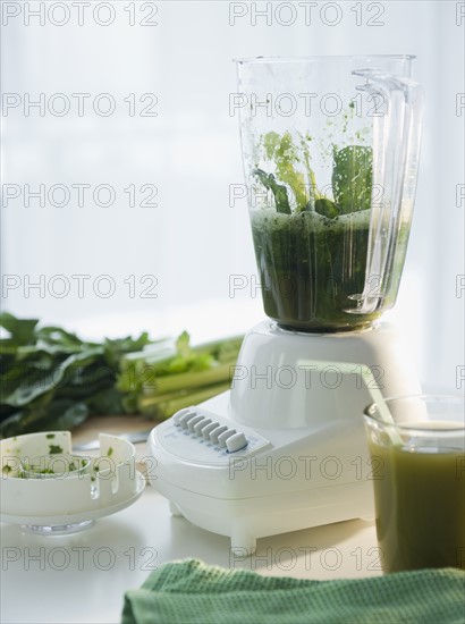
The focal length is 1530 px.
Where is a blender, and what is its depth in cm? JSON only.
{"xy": [309, 301], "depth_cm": 113.3}
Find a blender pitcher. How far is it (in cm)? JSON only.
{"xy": [329, 183], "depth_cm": 111.4}
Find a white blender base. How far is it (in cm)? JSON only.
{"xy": [280, 437], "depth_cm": 109.8}
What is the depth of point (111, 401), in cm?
144.6
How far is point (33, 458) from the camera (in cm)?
118.0
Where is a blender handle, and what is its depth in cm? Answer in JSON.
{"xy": [389, 178], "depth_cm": 112.1}
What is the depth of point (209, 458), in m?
1.099
